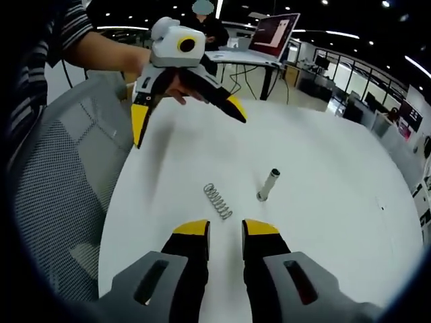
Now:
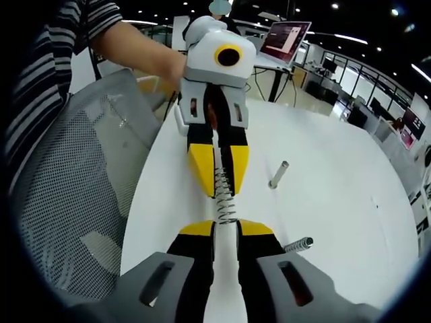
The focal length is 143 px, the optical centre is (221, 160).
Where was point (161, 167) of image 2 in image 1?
[136, 177]
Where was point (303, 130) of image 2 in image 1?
[297, 128]
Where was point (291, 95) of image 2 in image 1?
[284, 93]
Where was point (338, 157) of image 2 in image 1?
[337, 155]
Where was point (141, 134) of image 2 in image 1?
[118, 142]
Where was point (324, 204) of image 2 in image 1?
[324, 212]
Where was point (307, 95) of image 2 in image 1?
[301, 93]
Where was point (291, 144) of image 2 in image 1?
[284, 144]
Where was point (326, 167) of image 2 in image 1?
[325, 168]
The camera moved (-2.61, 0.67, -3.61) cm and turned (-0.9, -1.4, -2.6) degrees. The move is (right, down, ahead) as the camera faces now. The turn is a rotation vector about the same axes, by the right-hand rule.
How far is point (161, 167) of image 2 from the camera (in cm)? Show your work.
Match in image 1: (136, 177)
Lens distortion: too large to triangulate
Estimated depth ≈ 24.2 cm
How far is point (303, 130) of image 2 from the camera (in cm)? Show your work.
Match in image 1: (297, 128)
Lens distortion: too large to triangulate
Estimated depth ≈ 39.5 cm
